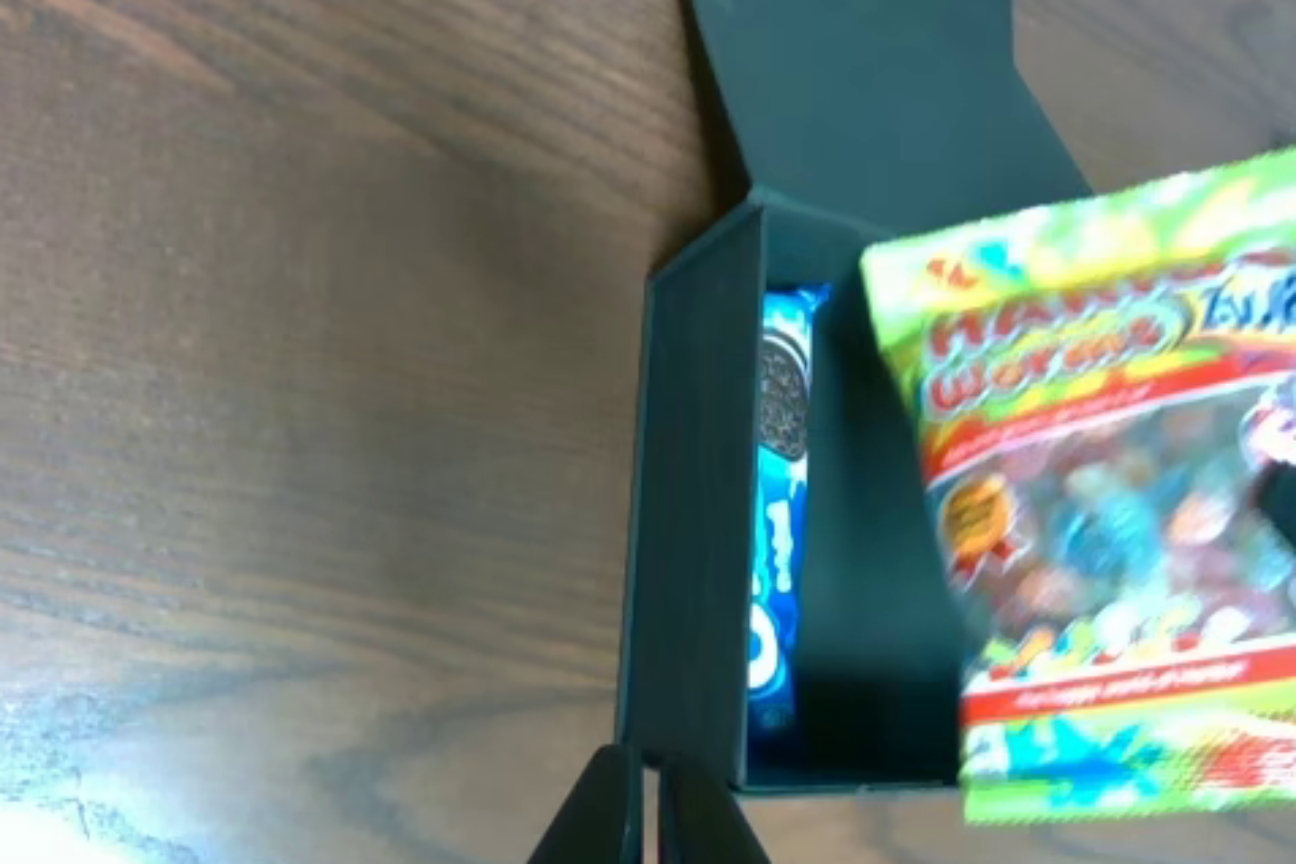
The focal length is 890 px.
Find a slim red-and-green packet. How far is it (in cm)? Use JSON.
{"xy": [1156, 338], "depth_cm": 24.3}
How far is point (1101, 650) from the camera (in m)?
0.225
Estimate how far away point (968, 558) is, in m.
0.244
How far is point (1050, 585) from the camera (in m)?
0.234
